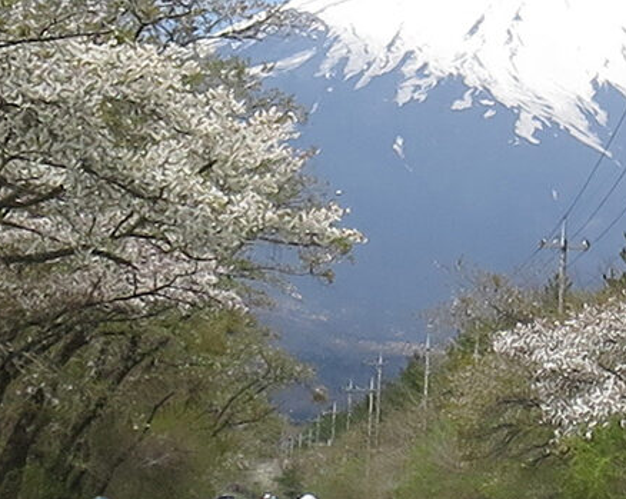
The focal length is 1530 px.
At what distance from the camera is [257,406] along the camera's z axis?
47681mm

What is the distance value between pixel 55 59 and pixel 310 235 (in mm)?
4321

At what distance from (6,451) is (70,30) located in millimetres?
14711

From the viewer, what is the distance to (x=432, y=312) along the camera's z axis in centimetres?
6576

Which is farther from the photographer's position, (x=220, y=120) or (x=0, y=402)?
(x=0, y=402)

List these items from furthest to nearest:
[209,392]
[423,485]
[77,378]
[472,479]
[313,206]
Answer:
[423,485], [472,479], [209,392], [77,378], [313,206]

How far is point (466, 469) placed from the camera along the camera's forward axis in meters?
53.7

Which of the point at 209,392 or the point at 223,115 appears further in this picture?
the point at 209,392

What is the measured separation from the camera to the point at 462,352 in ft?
224

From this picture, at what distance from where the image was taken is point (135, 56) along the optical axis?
1264 cm

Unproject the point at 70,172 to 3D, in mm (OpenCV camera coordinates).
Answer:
(-1931, -615, 12220)

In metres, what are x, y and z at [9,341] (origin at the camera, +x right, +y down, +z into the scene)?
(-3.97, 1.20, 19.99)

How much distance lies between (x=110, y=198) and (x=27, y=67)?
1.49 meters

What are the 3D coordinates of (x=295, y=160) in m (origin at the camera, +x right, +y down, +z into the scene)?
(-0.21, -1.04, 18.02)

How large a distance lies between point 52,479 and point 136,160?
19193mm

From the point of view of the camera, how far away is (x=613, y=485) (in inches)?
1459

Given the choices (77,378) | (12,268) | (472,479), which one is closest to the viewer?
(12,268)

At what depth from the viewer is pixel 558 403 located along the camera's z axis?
35.9 metres

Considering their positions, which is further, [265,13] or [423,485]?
[423,485]

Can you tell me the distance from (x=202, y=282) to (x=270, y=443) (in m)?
44.7

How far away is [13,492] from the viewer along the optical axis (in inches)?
1037

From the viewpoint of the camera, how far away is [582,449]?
3758 cm

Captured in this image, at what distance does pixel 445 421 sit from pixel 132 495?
75.0 feet
